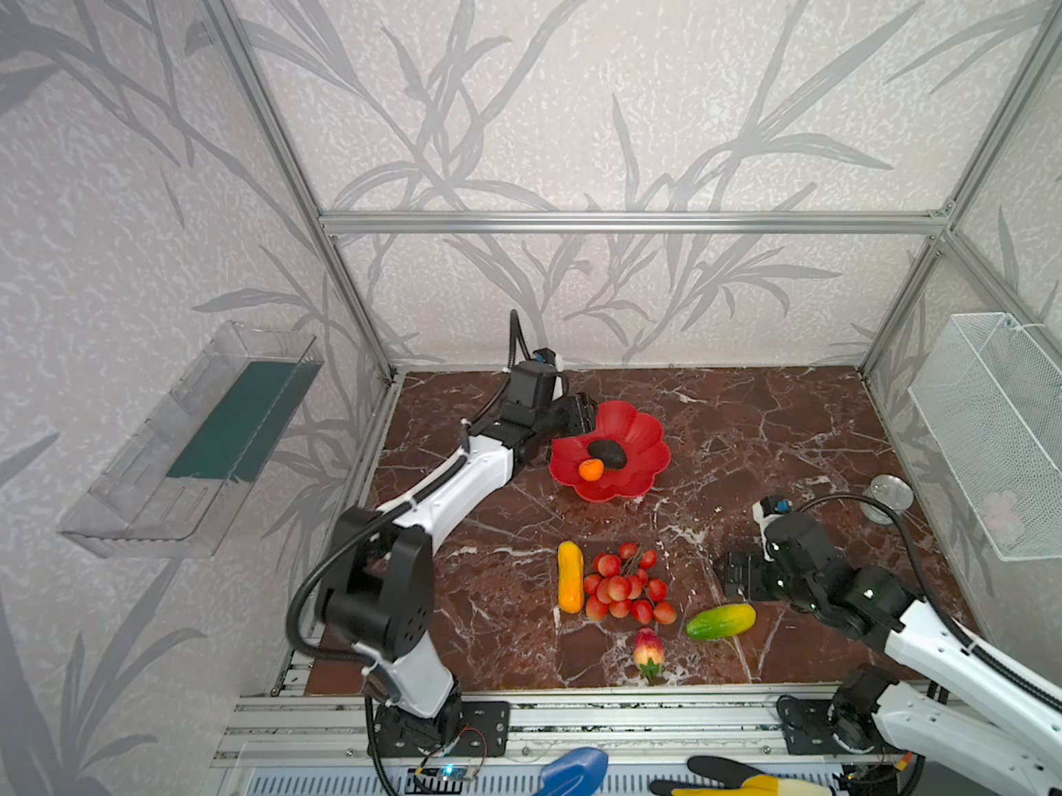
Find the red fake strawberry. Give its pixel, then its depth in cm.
(648, 651), 78.4 cm
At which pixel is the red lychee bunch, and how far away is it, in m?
(621, 585), 0.816 m
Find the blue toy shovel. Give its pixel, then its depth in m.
(570, 775), 0.716 m
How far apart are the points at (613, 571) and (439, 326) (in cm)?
69.8
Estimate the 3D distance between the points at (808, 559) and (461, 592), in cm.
59.4
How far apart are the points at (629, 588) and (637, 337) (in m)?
0.613
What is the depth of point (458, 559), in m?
0.930
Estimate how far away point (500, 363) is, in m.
1.269
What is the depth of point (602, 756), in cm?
73.4
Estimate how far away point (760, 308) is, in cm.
115.8
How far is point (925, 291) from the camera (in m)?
1.066
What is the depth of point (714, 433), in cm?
112.0
